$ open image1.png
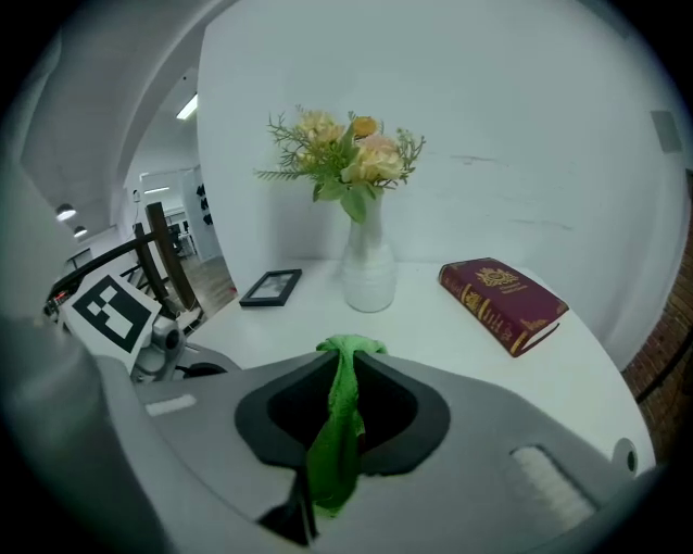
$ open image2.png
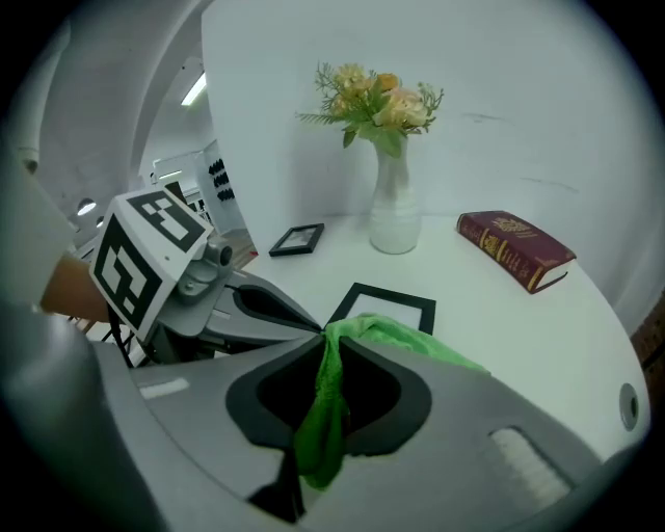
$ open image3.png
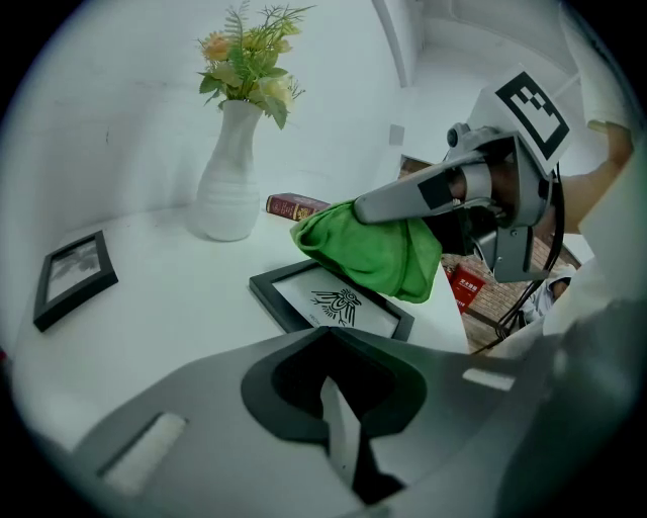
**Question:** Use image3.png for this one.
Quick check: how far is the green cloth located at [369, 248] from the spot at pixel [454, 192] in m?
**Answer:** Estimated: 0.078 m.

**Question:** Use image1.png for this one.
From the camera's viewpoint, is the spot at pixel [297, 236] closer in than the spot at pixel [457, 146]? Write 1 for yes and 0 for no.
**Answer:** 0

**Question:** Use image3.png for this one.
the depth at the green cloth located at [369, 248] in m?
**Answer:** Maybe 0.130 m.

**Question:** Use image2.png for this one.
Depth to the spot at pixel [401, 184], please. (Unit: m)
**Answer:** The spot at pixel [401, 184] sits about 0.222 m away.

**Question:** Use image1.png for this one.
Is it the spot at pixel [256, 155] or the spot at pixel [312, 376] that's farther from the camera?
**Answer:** The spot at pixel [256, 155] is further away.

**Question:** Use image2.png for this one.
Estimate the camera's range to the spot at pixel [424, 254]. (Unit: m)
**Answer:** Around 0.270 m.

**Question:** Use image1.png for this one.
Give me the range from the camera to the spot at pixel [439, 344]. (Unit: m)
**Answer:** Around 0.209 m.

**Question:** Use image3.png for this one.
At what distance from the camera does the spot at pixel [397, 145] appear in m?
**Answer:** About 1.311 m from the camera.

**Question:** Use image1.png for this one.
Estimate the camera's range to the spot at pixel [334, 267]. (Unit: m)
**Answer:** Somewhere near 0.475 m.

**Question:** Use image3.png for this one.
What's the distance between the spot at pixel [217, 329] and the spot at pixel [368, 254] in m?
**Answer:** ~0.141 m

